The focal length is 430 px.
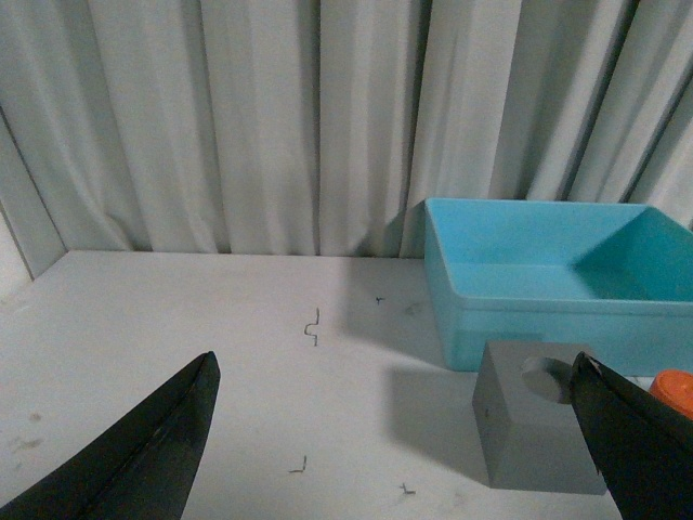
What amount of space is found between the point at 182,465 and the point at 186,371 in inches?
0.70

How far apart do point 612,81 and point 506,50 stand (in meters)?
0.149

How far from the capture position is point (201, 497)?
1.130 ft

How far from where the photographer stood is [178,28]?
492 millimetres

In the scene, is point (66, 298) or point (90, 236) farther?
point (90, 236)

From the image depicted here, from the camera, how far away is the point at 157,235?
0.642 metres

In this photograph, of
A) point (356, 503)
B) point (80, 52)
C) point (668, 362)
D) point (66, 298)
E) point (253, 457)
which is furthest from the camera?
point (66, 298)

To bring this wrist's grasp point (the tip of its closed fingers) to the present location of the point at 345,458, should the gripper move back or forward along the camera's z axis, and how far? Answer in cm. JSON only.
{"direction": "forward", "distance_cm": 27.4}

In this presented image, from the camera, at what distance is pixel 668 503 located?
0.240ft

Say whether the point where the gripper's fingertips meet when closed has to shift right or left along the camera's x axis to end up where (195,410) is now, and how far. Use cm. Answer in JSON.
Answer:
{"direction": "left", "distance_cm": 3.9}

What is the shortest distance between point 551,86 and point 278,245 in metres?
0.423

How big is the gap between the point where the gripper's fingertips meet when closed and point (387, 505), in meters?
0.292

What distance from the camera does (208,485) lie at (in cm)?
35.3

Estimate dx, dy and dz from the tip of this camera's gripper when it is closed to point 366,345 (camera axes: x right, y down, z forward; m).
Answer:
(0.015, 0.069, 0.397)

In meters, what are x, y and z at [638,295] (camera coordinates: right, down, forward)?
(0.395, 0.039, 0.579)

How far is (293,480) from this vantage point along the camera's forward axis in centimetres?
35.7

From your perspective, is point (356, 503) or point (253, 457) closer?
point (356, 503)

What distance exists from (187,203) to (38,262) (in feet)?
0.759

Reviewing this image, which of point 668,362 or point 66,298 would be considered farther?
point 66,298

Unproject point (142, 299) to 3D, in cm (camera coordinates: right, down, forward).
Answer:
(-26.8, 4.4, 56.5)

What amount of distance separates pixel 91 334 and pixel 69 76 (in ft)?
1.034

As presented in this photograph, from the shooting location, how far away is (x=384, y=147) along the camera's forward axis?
0.557m

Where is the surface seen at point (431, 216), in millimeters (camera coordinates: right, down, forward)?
(108, -63, 547)

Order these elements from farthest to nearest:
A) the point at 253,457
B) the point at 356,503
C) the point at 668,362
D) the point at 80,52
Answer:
the point at 80,52, the point at 668,362, the point at 253,457, the point at 356,503

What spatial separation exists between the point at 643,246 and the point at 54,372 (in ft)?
2.461

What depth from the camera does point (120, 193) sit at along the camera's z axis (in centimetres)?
62.3

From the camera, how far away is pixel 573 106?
0.532 metres
